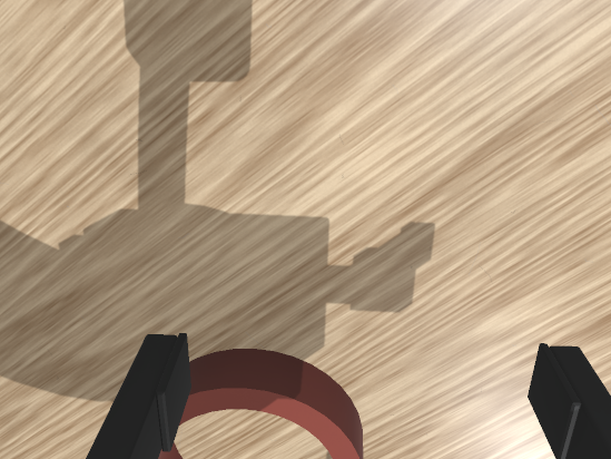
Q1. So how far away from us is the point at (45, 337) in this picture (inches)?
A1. 9.6 in

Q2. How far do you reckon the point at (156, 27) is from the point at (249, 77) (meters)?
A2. 0.033 m

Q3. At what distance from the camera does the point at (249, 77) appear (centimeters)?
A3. 19.0 cm

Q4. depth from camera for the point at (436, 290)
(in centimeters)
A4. 22.0 cm

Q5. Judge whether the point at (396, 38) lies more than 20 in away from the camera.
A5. nope

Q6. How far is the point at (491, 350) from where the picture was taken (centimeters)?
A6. 23.0 cm

